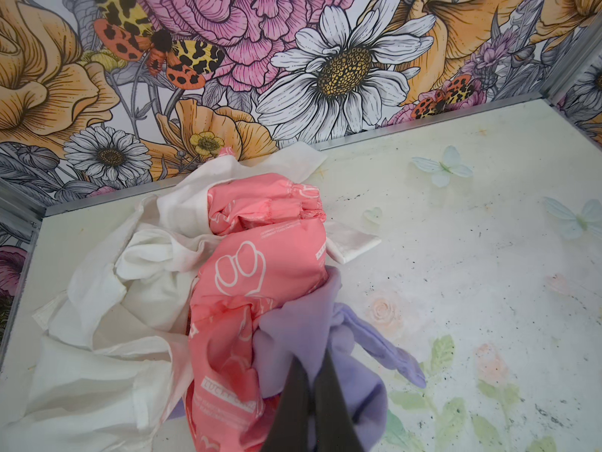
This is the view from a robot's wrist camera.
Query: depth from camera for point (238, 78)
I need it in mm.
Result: 416
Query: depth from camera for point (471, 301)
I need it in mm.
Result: 377
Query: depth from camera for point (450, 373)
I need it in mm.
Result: 337
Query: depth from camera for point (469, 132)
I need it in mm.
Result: 539
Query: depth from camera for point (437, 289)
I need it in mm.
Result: 388
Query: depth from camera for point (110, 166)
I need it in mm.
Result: 492
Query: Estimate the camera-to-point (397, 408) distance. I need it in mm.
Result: 324
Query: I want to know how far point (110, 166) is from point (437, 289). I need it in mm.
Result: 613
